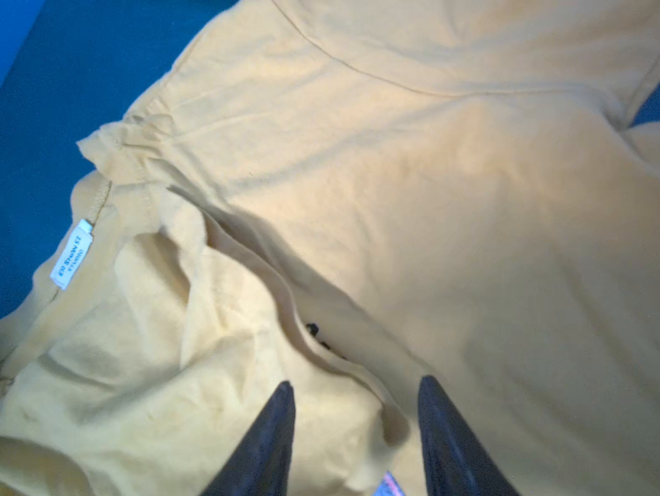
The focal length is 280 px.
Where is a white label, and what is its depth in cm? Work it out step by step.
Location: (76, 249)
Edges: (57, 285), (89, 223)
Size in pixels = √((89 - 57)² + (285 - 223)²) = 70 px
Real size ≈ 4.6 cm
Depth = focal length · real size / size in pixels = 280 · 4.6 / 70 = 18.4 cm
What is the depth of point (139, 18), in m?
0.22
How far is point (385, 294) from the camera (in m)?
0.12
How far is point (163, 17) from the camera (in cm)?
20.8
